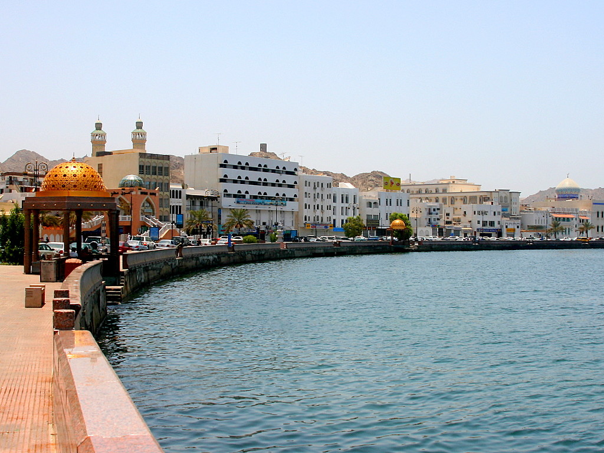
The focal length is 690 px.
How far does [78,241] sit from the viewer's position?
3962 cm

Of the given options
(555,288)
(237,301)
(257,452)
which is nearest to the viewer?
(257,452)

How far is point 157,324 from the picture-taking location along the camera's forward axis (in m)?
29.6

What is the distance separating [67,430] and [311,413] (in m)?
9.29

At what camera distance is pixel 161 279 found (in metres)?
53.8

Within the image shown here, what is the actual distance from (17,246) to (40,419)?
38.1m

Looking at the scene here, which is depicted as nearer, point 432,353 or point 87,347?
point 87,347

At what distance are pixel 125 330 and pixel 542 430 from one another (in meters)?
17.3

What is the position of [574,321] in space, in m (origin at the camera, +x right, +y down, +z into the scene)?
(13.38, 4.64, 34.09)

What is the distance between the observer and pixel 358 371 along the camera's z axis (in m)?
21.0

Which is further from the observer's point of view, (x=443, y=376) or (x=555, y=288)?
(x=555, y=288)

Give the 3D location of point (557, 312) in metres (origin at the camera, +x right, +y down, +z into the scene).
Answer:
(13.93, 4.68, 37.94)

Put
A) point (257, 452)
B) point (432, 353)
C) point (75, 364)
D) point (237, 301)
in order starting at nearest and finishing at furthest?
point (75, 364), point (257, 452), point (432, 353), point (237, 301)

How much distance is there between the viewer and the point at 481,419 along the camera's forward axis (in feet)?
54.1

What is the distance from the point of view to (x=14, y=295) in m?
26.0

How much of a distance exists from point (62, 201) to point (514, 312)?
24.5 m

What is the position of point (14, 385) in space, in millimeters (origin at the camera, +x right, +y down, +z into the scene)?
(-5162, 2854, 12477)

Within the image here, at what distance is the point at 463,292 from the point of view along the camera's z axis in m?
49.5

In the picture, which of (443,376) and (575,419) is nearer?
(575,419)

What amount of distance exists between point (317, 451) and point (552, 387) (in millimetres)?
8837

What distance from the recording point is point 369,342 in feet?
86.7

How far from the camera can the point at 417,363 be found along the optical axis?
22.6 meters

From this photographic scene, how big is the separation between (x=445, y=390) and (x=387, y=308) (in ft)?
63.1
